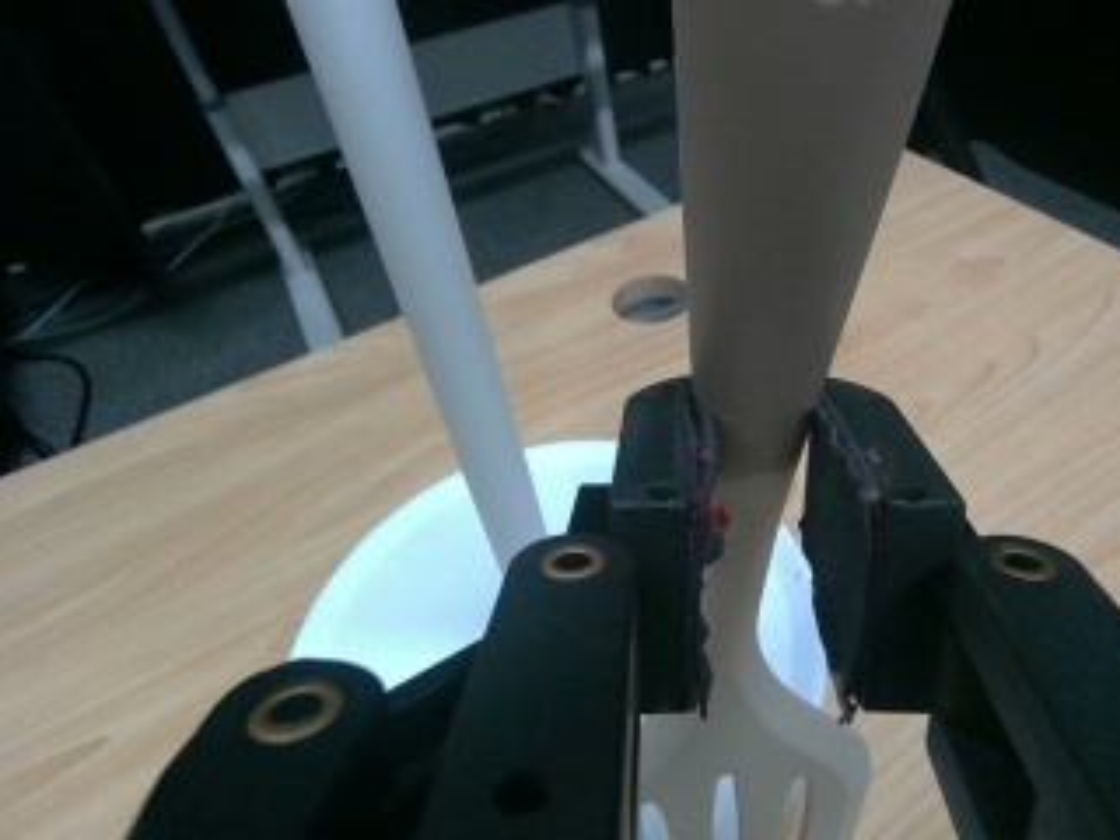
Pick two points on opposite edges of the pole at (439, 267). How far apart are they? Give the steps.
True size ≈ 1.8 cm
Endpoints: (393, 285), (468, 257)
Apparent size = √((468 - 393)² + (285 - 257)²) = 80 px
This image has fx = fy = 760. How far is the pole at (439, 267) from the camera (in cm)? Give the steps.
Distance from the camera = focal length · true size / apparent size = 760 · 1.8 / 80 = 17.1 cm
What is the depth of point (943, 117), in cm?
140.4
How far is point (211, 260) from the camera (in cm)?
161.5
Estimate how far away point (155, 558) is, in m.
0.349
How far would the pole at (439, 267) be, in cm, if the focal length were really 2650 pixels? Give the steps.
Distance from the camera = focal length · true size / apparent size = 2650 · 1.8 / 80 = 59.6 cm
